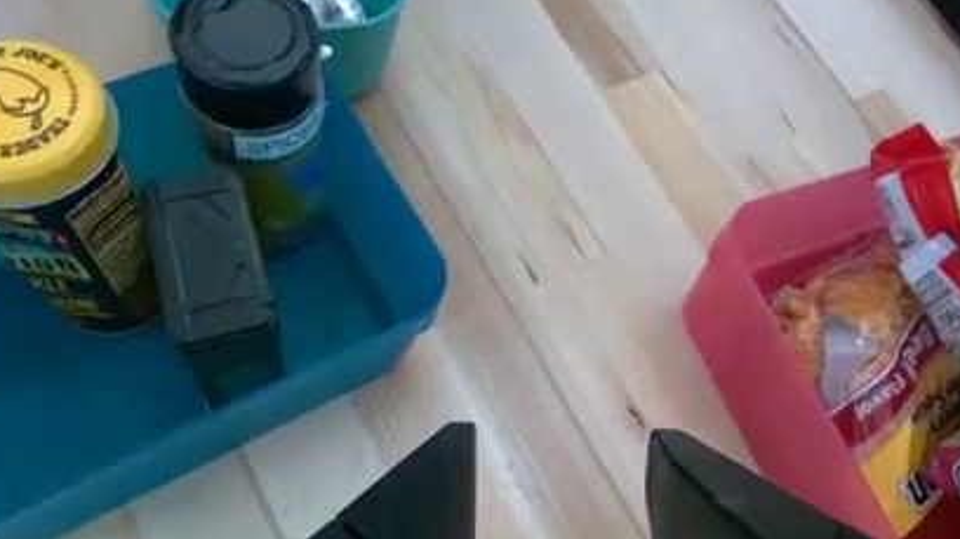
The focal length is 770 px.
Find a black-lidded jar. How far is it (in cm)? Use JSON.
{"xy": [245, 38], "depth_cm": 22.9}
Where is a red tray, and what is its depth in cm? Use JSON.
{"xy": [801, 227], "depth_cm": 30.5}
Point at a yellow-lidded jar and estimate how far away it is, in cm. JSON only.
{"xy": [10, 109], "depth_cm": 20.1}
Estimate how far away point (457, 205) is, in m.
0.34
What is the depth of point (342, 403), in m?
0.30
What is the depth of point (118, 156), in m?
0.22
